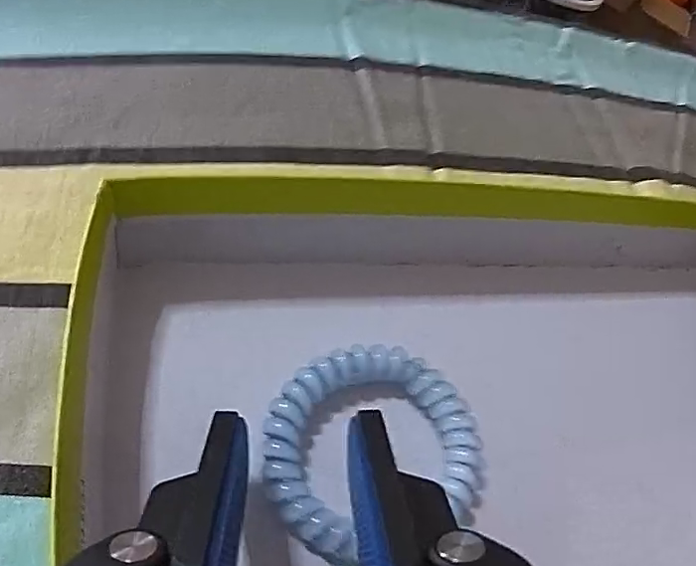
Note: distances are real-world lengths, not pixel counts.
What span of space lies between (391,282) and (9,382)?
0.354 ft

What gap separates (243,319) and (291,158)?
0.064 meters

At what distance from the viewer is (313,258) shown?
169mm

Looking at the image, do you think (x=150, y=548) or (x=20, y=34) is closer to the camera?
(x=150, y=548)

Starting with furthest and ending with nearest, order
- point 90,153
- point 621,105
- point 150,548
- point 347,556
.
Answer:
point 621,105, point 90,153, point 347,556, point 150,548

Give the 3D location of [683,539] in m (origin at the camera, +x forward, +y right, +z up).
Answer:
(0.151, 0.101, -0.076)

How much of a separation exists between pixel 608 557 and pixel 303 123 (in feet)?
0.553

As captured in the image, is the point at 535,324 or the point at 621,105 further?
the point at 621,105

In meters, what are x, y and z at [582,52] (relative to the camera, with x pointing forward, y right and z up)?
(0.283, 0.122, 0.118)

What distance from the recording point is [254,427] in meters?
0.144

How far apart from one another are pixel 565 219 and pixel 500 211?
24 millimetres

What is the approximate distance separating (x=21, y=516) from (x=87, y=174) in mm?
106

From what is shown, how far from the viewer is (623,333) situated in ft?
0.613

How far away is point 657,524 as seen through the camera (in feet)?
0.499

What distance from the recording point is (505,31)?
0.897 ft

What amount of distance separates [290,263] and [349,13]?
5.47 inches

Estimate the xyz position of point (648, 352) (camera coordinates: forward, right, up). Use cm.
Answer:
(18.5, 10.0, -2.3)

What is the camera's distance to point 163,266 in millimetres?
160

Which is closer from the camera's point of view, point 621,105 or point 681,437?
point 681,437

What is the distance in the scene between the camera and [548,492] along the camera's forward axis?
15.1 cm

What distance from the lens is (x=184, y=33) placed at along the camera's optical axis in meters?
0.220

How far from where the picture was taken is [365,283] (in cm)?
17.3

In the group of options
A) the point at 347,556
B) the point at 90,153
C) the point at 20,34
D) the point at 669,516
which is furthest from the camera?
the point at 20,34
